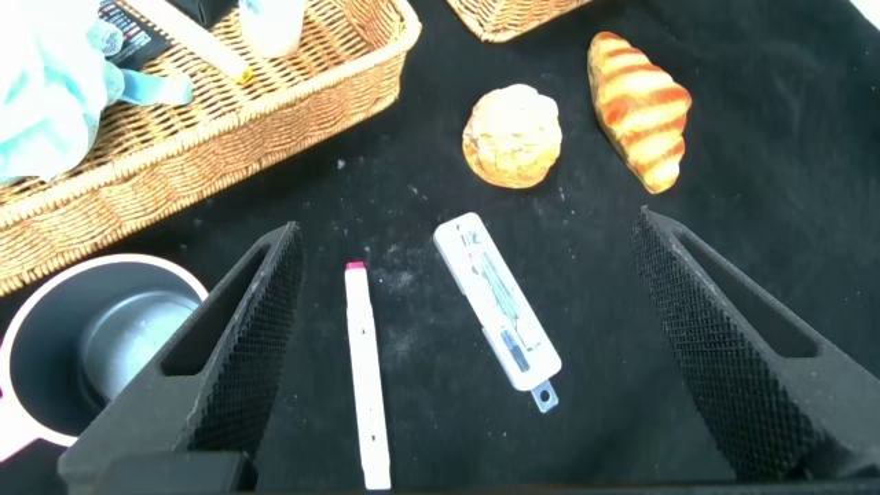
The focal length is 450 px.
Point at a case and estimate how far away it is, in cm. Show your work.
Pixel: (498, 312)
Edge pixels: (454, 220), (555, 406)
Apparent size = √((555 − 454)² + (406 − 220)²) = 212 px
Real size ≈ 14.6 cm
Distance = focal length × real size / apparent size = 450 × 14.6 / 212 = 31.0 cm
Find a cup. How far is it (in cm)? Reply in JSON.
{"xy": [95, 343], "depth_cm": 24.5}
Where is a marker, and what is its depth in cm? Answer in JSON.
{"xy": [360, 371], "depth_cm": 26.7}
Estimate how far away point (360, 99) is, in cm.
31.3
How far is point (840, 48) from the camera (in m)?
0.533
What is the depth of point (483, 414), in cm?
28.9
